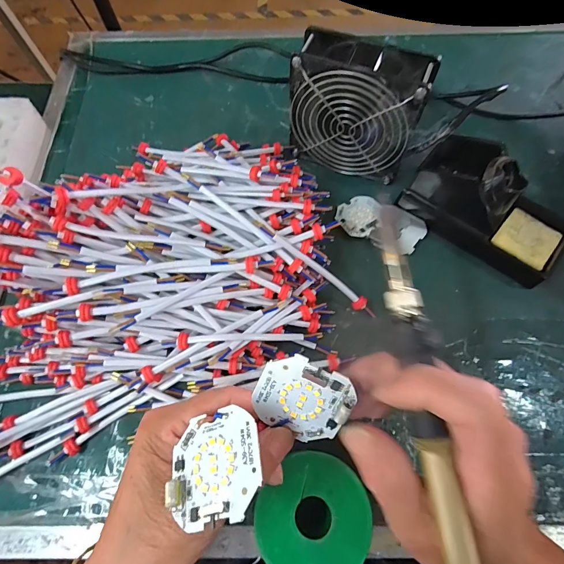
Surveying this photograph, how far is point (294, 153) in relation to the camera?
387mm

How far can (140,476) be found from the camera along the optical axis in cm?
16.7

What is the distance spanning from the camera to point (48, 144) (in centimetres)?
41.0

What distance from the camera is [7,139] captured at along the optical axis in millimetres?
361

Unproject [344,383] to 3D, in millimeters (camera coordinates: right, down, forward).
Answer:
(30, 49, 168)

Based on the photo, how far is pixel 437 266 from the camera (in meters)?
0.338

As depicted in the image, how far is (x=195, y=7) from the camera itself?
5.668ft

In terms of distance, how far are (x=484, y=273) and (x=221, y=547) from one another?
324 mm

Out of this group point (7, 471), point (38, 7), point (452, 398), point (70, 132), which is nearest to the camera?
point (452, 398)

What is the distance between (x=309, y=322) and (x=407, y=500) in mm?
170

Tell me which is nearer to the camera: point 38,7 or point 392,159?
point 392,159

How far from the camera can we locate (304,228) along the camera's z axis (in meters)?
0.297

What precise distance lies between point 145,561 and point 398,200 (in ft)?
1.115

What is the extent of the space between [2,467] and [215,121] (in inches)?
15.64

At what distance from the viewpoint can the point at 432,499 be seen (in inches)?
5.60

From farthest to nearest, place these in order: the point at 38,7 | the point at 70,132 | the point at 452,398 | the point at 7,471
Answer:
the point at 38,7 → the point at 70,132 → the point at 7,471 → the point at 452,398

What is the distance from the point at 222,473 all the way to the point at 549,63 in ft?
1.967

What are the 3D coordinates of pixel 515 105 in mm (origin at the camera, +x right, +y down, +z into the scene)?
(282, -213, 418)

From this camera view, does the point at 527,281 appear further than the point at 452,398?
Yes

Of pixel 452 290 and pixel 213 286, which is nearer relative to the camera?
pixel 213 286

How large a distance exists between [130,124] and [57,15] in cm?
195.9

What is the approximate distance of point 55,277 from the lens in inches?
10.31

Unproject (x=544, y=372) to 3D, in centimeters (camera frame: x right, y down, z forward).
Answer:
(22.7, 7.8, 30.0)
